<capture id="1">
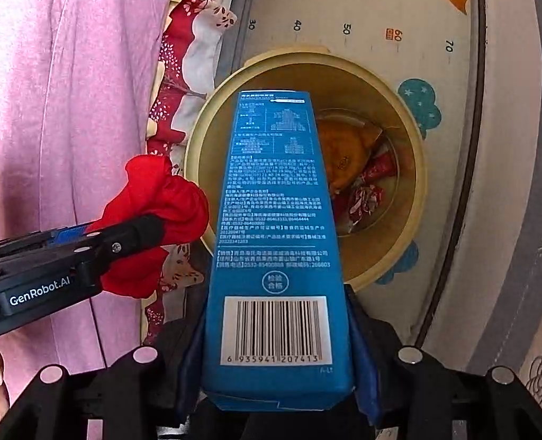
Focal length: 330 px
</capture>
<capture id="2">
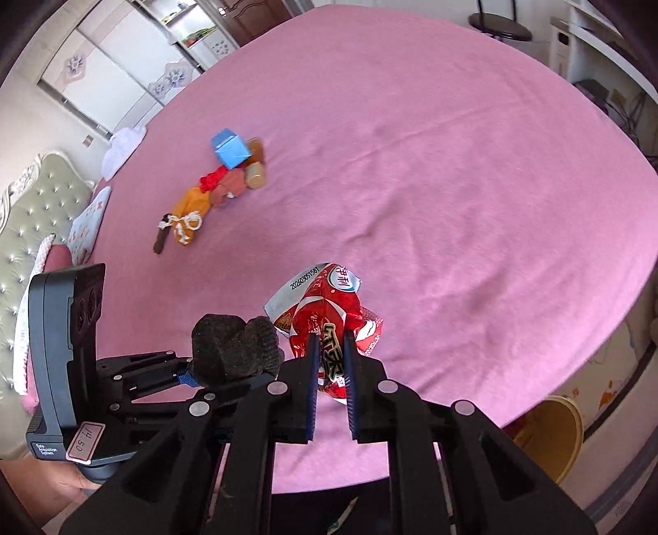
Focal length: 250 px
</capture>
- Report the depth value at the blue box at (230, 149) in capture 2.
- 35.7 centimetres
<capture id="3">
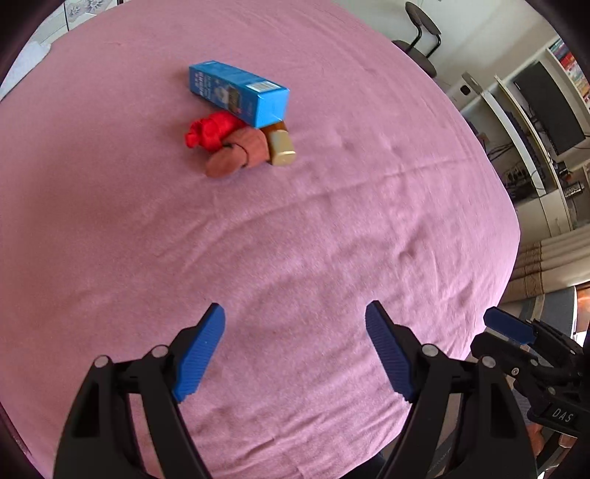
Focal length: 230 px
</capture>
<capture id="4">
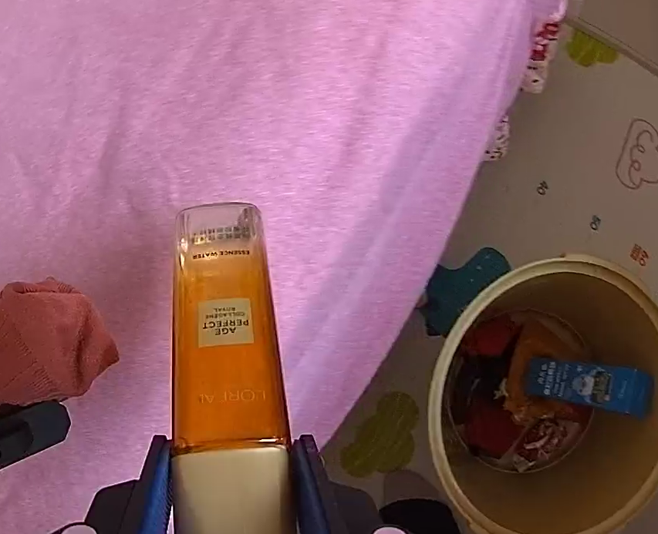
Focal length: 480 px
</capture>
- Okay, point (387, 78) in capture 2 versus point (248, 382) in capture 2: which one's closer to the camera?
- point (248, 382) in capture 2
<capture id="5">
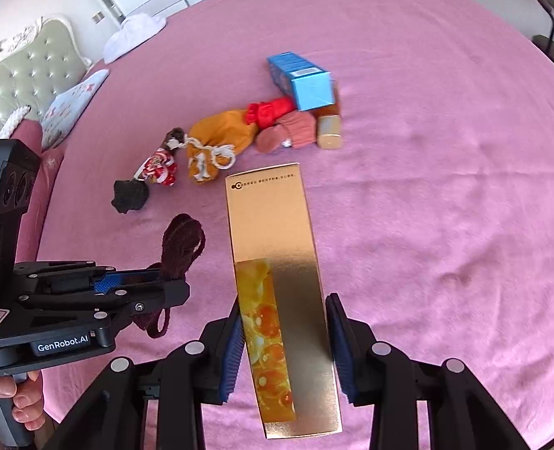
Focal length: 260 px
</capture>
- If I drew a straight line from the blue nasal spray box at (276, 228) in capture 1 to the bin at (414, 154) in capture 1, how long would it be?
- 24.1 centimetres
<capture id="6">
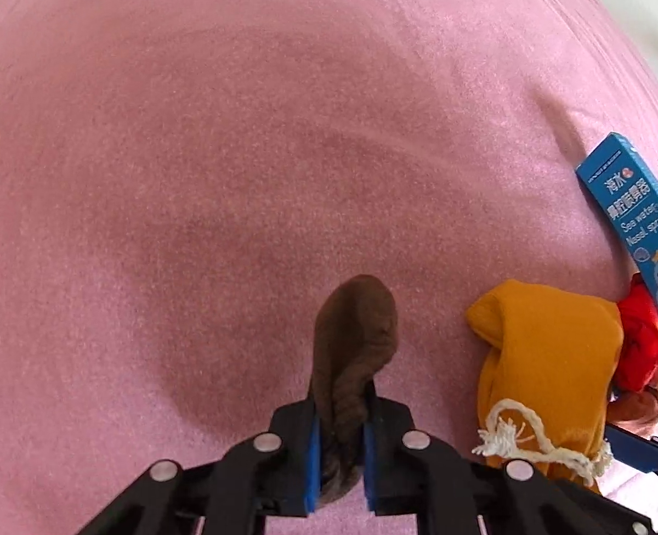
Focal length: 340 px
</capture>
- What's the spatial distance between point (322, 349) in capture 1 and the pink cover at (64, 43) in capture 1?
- 33.1 centimetres
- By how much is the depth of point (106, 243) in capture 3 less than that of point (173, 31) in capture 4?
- 5.8 centimetres
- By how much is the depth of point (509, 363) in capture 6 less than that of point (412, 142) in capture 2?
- 20.7 centimetres
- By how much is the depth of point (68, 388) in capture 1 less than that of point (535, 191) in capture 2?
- 14.9 centimetres
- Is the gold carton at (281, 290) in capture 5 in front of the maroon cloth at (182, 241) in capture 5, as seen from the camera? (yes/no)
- yes
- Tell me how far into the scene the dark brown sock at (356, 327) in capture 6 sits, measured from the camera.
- 9.5 centimetres
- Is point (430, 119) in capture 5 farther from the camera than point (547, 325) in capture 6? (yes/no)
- yes
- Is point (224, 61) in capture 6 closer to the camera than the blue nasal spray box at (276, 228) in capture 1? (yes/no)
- no
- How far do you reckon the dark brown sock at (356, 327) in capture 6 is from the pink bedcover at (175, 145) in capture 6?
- 10.7 centimetres
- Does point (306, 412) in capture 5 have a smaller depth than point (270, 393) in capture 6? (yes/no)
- yes
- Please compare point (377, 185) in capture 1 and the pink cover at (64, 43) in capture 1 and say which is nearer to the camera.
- the pink cover at (64, 43) in capture 1
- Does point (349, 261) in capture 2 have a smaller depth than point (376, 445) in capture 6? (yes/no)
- no
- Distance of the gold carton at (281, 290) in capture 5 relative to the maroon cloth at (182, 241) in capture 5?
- 9.1 centimetres
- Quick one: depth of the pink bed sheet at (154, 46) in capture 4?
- 26.2 centimetres
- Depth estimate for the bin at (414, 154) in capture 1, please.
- 30.1 centimetres
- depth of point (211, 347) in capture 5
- 7.9 centimetres
